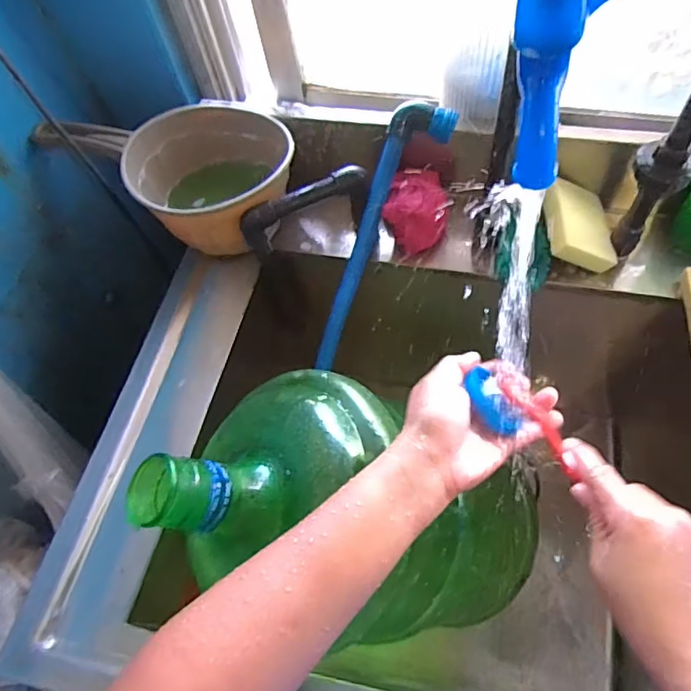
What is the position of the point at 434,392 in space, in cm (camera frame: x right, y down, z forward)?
(6.4, 3.3, 37.0)

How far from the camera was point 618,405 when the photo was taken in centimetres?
81.9

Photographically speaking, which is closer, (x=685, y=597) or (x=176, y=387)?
(x=685, y=597)

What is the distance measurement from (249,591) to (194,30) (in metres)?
0.617

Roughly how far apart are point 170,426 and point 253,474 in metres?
0.180

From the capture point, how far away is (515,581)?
620 mm

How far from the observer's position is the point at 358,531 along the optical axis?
332 millimetres

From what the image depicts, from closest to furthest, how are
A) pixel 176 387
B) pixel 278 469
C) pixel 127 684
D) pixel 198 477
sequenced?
pixel 127 684, pixel 198 477, pixel 278 469, pixel 176 387

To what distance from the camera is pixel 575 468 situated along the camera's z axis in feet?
1.212

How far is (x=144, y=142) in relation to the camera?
62.9 cm

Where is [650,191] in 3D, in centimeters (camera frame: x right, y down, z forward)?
(29.3, -14.6, 49.4)

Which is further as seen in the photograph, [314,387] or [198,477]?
[314,387]

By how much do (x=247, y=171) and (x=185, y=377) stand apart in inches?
10.59

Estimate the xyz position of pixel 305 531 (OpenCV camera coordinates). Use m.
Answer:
(-0.023, 0.116, 0.337)

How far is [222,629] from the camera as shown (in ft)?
0.991

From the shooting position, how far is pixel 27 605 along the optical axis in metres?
0.500

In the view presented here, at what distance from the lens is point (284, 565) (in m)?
0.322

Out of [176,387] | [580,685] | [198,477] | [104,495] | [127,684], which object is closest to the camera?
[127,684]

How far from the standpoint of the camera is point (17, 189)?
62.7cm

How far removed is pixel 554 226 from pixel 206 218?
0.379 metres

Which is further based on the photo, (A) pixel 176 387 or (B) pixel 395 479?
(A) pixel 176 387

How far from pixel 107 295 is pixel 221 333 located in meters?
0.279

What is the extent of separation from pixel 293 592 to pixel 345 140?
1.675 ft
